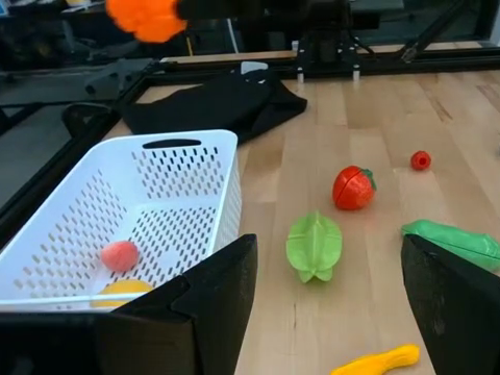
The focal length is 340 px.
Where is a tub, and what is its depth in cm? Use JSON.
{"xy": [121, 217], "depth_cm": 36.1}
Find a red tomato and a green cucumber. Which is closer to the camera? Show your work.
Red tomato: pixel (353, 188), depth ≈ 34.7 cm
Green cucumber: pixel (455, 242), depth ≈ 29.2 cm
Depths: 29.2 < 34.7
Closer to the camera: green cucumber
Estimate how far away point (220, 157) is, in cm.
36.1
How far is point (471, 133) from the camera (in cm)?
47.6
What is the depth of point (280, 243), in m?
0.336
